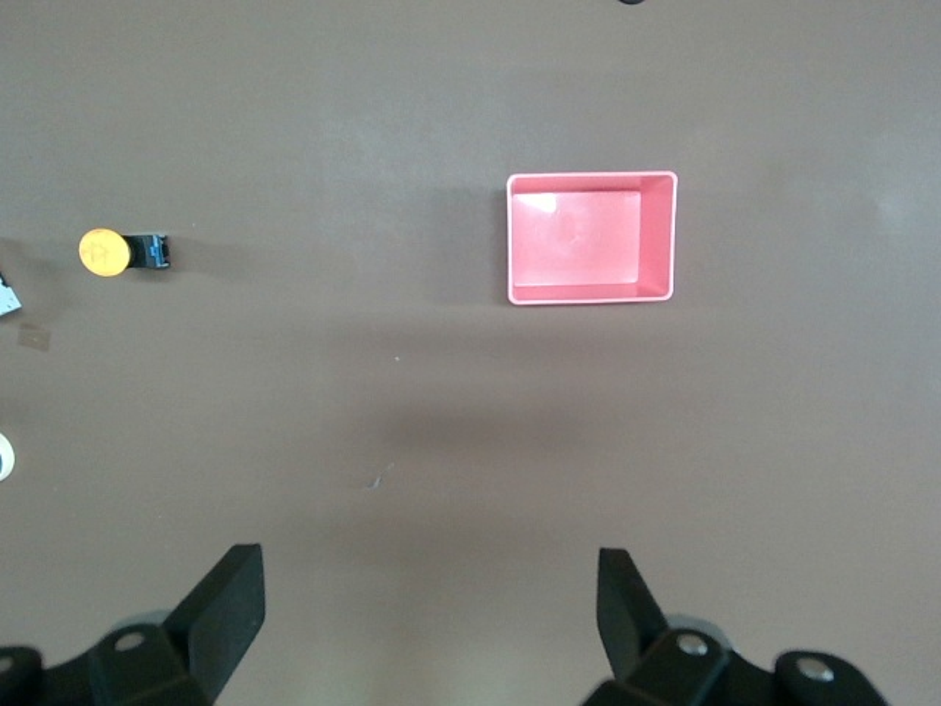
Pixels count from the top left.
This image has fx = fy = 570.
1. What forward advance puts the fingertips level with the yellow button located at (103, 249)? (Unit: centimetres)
31.7
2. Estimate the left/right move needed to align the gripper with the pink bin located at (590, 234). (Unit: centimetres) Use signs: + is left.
-12.6
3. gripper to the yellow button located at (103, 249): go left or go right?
left
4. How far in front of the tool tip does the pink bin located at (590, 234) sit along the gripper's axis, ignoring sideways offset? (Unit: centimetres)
40.1
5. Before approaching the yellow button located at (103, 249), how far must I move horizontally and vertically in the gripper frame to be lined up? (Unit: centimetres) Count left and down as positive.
(29.1, -11.1)
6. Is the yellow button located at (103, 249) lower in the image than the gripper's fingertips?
no
